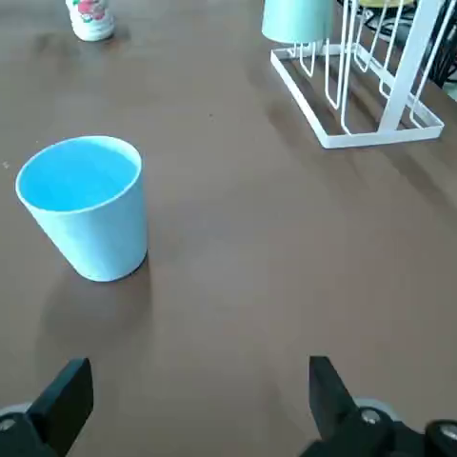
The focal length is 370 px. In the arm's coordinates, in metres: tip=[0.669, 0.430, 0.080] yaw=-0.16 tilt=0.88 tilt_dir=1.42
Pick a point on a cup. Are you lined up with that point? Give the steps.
Cup: pixel (80, 188)
Spot straight below the gripper: (211, 414)
Error right in the image ~ -0.097 m
Error up in the image ~ 0.141 m
Image right, in the arm's axes = (cos(yaw), sin(yaw)) = (cos(-0.16), sin(-0.16)) = (0.987, -0.159)
Image up, in the arm's axes = (-sin(yaw), cos(yaw)) = (0.159, 0.987)
Move = error right * image right + error up * image up = -0.097 * (0.987, -0.159) + 0.141 * (0.159, 0.987) = (-0.073, 0.155) m
Goal = tip + move = (0.669, 0.430) + (-0.073, 0.155) = (0.596, 0.585) m
Distance to move = sqrt((-0.073)**2 + 0.155**2) = 0.171 m
Lined up (within 0.02 m)? 0.171 >= 0.02, so no
